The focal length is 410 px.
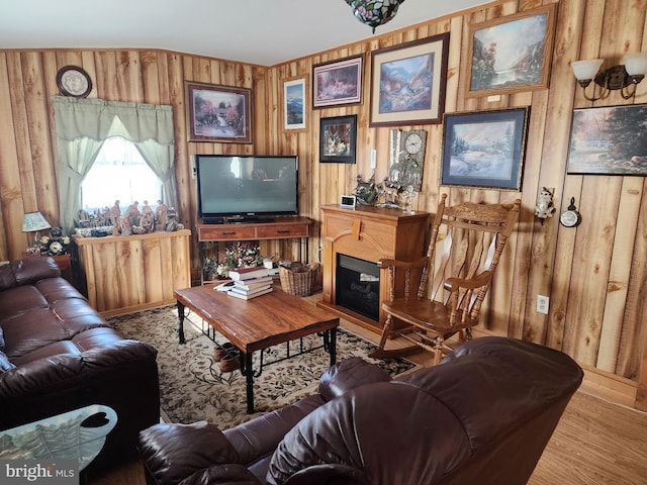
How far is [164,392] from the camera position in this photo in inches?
100

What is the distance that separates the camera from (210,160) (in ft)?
14.5

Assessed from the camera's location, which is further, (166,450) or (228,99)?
(228,99)

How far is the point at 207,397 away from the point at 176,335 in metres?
0.99

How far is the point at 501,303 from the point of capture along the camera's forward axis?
10.0ft

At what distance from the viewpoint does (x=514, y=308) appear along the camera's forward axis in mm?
2992

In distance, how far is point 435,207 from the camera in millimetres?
3449

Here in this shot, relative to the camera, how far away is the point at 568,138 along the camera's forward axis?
2.62 m

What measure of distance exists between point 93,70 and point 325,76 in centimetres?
227

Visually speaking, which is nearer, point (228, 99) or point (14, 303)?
point (14, 303)

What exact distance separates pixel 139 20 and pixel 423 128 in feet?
7.96

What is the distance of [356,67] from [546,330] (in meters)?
2.85

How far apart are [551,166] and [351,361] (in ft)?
6.44

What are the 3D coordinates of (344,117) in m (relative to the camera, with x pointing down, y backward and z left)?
(-1.27, -4.20, -0.21)

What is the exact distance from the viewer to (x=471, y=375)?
846 millimetres

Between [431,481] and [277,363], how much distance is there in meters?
2.31

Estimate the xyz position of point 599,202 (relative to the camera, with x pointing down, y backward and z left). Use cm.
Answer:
(-24, -253, -169)

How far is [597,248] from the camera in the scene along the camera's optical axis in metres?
2.56

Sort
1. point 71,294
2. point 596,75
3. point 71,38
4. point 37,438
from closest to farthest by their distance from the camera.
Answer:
point 37,438, point 596,75, point 71,294, point 71,38

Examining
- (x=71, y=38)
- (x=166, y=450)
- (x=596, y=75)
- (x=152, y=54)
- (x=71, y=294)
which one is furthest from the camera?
(x=152, y=54)

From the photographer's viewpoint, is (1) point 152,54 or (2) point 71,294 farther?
(1) point 152,54

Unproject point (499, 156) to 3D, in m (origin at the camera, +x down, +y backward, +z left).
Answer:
(-0.62, -2.96, -1.26)

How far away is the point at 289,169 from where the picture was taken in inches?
184
